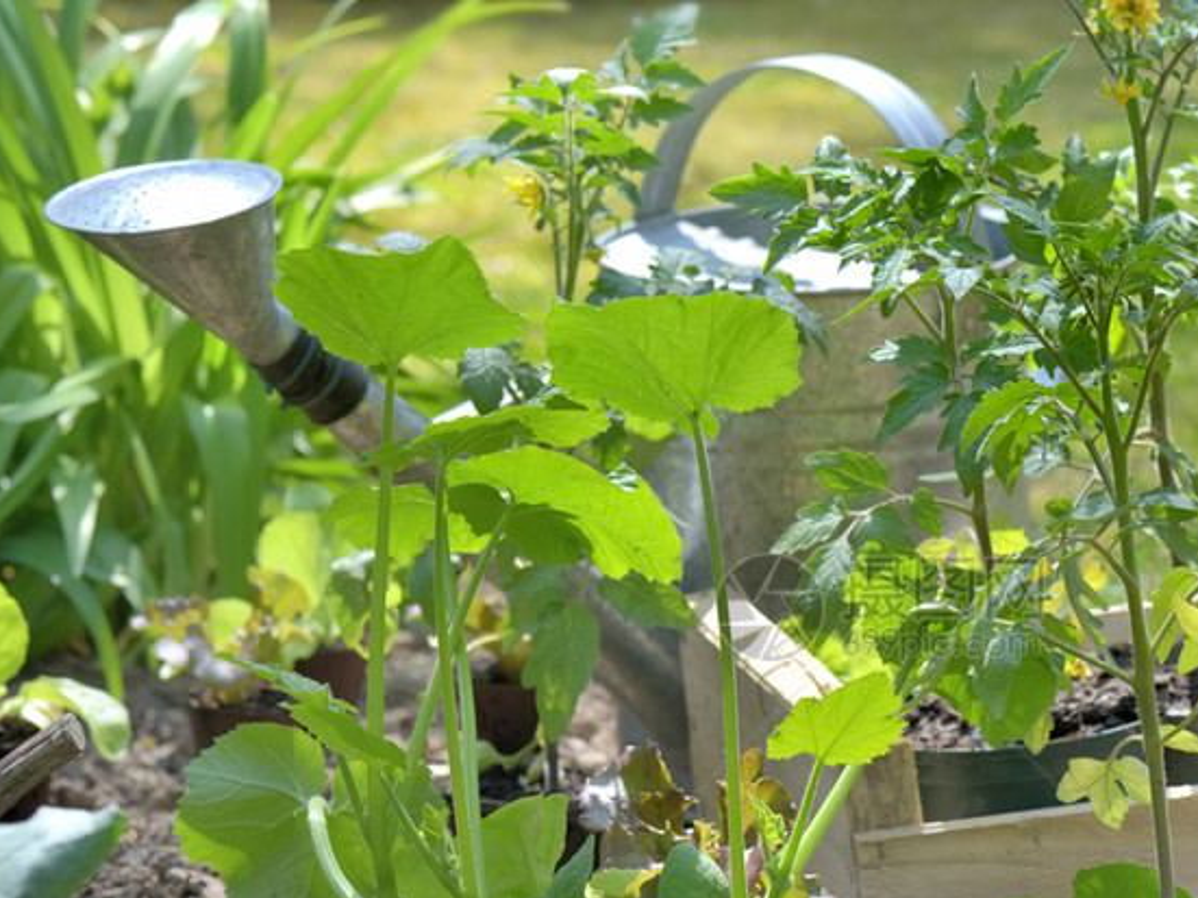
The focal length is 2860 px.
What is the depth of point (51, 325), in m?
1.96
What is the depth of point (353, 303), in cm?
124.5
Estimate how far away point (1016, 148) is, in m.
1.32
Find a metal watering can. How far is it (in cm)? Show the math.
Position in the image: (240, 303)
Edges: (44, 211), (931, 440)
Size in the image = sqrt((931 - 44)**2 + (440 - 211)**2) = 916 px
Real size ~ 48.8 cm
Distance = focal length * real size / size in the image = 2860 * 48.8 / 916 = 152.4 cm
